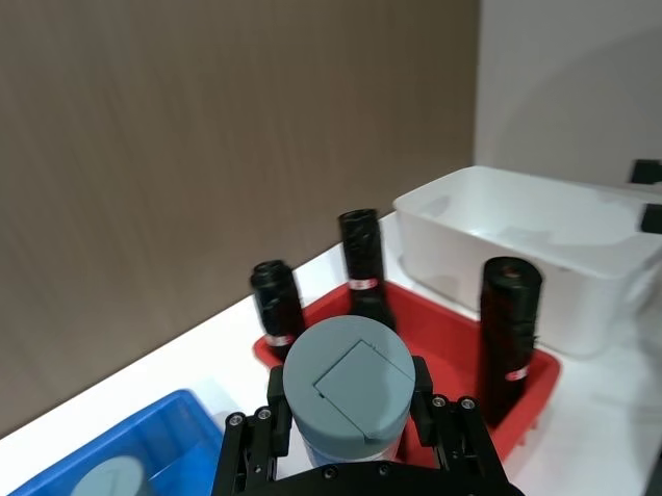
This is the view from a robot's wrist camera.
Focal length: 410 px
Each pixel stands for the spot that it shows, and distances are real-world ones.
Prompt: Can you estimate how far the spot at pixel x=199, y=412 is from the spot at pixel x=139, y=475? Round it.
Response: 7 centimeters

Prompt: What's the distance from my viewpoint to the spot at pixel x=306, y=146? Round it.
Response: 62 centimeters

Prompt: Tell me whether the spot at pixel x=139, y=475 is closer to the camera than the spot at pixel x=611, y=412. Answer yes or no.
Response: yes

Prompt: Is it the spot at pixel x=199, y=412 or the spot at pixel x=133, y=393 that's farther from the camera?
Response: the spot at pixel x=133, y=393

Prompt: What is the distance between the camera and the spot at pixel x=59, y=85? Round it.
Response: 39 centimeters

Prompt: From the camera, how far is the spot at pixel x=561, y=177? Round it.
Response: 84 centimeters

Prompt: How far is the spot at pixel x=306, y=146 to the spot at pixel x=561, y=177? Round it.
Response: 56 centimeters

